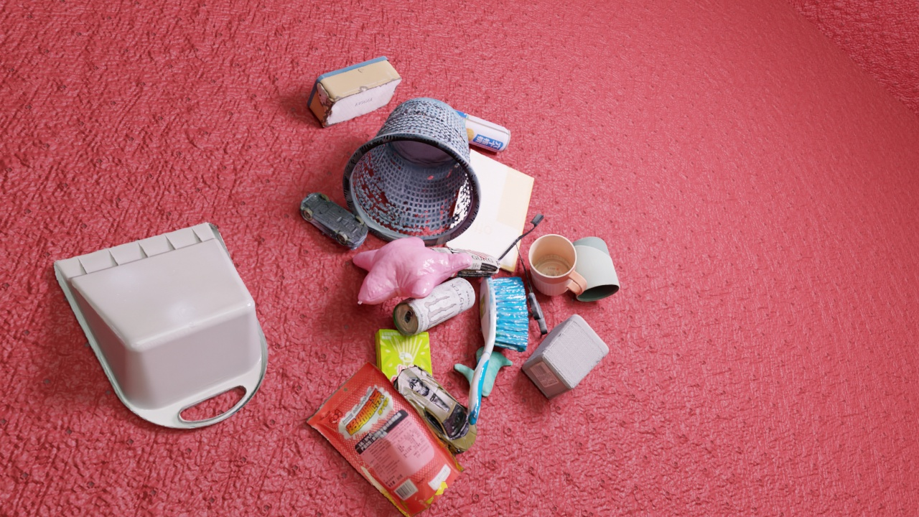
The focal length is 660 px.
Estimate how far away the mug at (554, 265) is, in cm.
119.1
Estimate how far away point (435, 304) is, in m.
1.041
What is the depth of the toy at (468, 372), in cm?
108.7
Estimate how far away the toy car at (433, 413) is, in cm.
98.3
